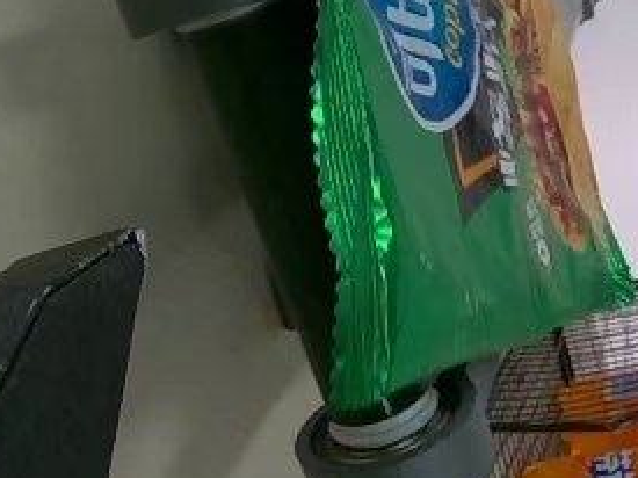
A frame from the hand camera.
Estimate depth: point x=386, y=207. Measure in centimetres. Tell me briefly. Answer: 14.5 centimeters, roughly.
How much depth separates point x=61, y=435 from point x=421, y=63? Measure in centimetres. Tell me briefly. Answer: That's about 9.1 centimeters.
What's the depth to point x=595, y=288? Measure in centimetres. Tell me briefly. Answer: 25.6 centimeters from the camera.
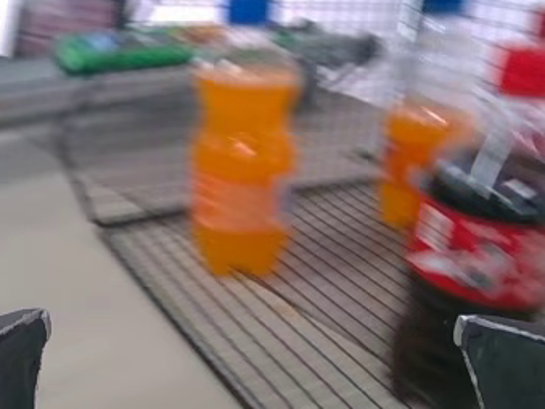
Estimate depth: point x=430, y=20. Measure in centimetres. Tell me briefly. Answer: 41.7 centimeters, roughly.
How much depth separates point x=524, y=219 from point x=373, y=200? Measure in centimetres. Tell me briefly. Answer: That's about 25.9 centimeters.
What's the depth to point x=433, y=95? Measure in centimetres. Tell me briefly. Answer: 43.0 centimeters from the camera.
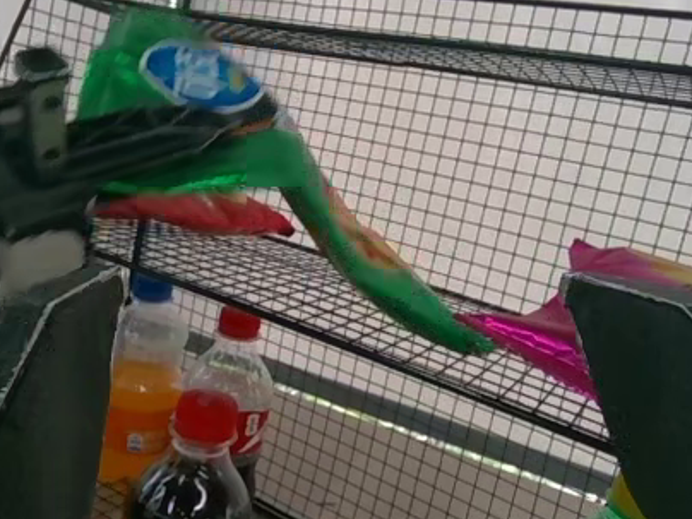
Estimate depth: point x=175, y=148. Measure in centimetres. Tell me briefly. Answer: 20.9 centimeters, roughly.
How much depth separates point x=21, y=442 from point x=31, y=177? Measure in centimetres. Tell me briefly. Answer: That's about 12.5 centimeters.
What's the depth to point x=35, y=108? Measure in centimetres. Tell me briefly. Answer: 18.1 centimeters from the camera.
